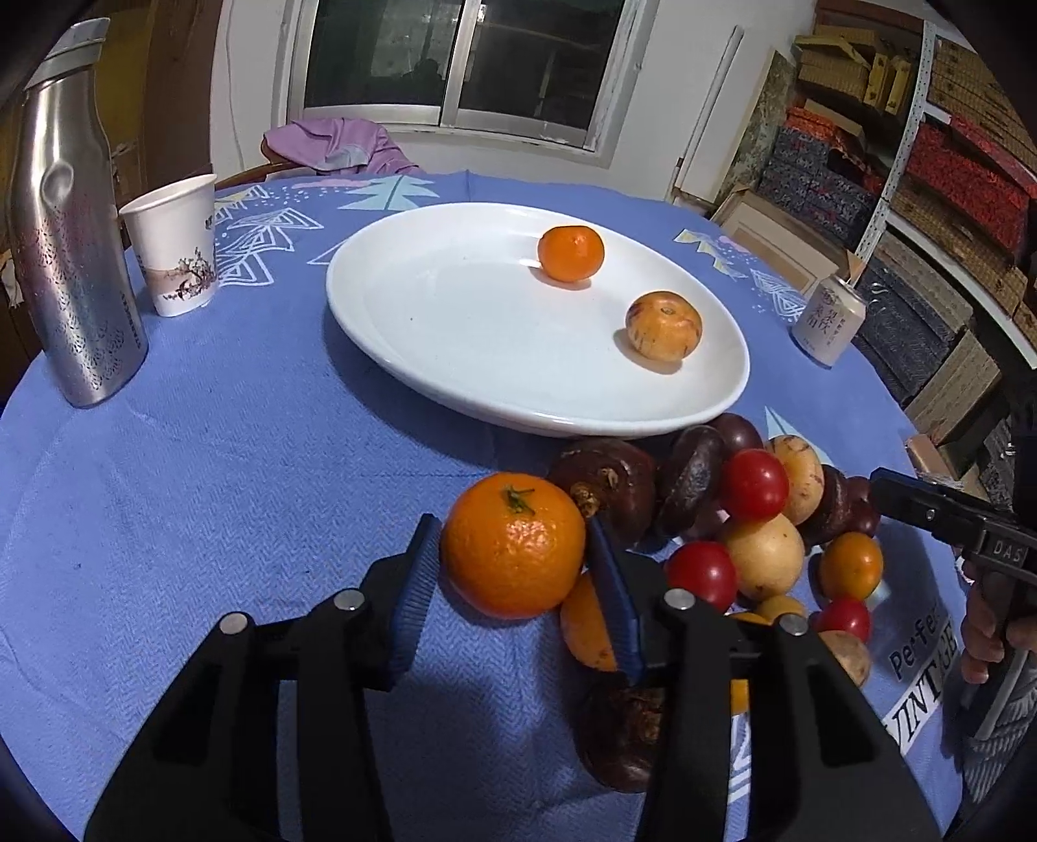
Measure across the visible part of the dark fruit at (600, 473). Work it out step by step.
True span ≈ 3.7 cm
Edge pixels: (566, 448), (652, 512)
Apparent span = √((652 − 566)² + (512 − 448)²) = 107 px
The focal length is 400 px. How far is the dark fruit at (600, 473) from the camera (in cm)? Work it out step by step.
Depth = focal length × true span / apparent span = 400 × 3.7 / 107 = 13.8 cm
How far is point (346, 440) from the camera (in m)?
0.158
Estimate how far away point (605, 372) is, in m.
0.213
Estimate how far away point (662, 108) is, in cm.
102.6
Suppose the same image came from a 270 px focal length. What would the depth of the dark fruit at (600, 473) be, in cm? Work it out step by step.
Depth = focal length × true span / apparent span = 270 × 3.7 / 107 = 9.3 cm
